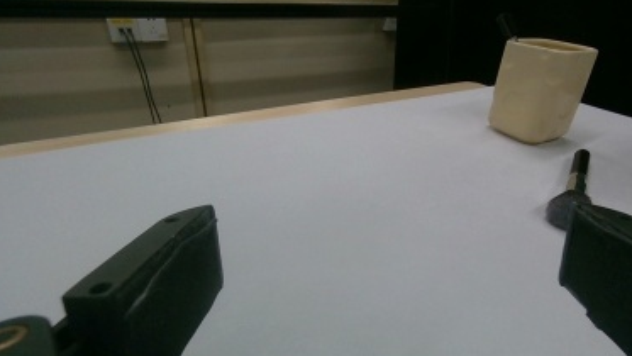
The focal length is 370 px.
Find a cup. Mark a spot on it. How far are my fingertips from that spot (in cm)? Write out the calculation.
Where the fingertips would meet: at (385, 219), depth ≈ 11.4 cm
Cup: at (548, 65), depth ≈ 39.5 cm
Forward = object depth - fingertip depth = 39.5 - 11.4 = 28.1 cm
Right of the fingertips ≈ 20.0 cm
Down from the fingertips ≈ -14.8 cm
Total distance = √(forward² + right² + down²) = √(28.1² + 20.0² + (-14.8)²) = 37.5 cm
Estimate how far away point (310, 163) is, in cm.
36.7
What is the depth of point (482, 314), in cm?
21.6
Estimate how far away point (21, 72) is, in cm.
109.5
